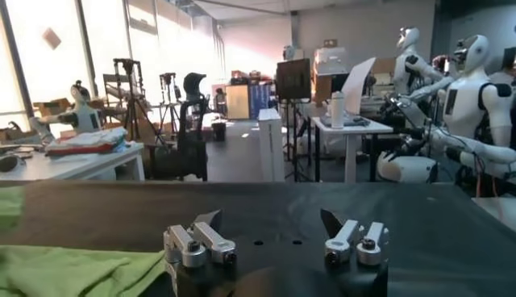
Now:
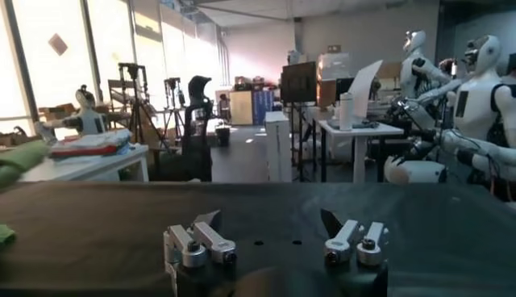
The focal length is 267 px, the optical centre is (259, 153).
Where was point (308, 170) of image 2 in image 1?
[302, 165]
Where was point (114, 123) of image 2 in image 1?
[109, 117]
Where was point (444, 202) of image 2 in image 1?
[420, 201]
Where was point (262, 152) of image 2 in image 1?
[257, 148]
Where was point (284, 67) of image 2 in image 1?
[278, 63]
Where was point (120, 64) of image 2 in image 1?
[115, 60]
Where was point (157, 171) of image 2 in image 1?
[153, 167]
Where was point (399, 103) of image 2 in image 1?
[392, 100]
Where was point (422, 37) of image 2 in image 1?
[416, 34]
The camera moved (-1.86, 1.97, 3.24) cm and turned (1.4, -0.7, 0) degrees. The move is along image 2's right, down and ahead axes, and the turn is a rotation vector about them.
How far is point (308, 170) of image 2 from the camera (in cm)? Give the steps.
Match in image 1: (302, 165)
Lens distortion: small
Corrected for the turn = (302, 165) rotated by (-1.4, 0.7, 0) degrees = (305, 172)
Disparity in x = 305 - 308 = -3 px, too small to triangulate
Depth by eye ~ 345.4 cm
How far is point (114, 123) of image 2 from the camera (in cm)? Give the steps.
Match in image 1: (109, 117)
Lens distortion: small
Corrected for the turn = (109, 117) rotated by (-1.4, 0.7, 0) degrees = (114, 124)
Disparity in y = 124 - 123 = 1 px, too small to triangulate
Depth by eye ~ 417.7 cm
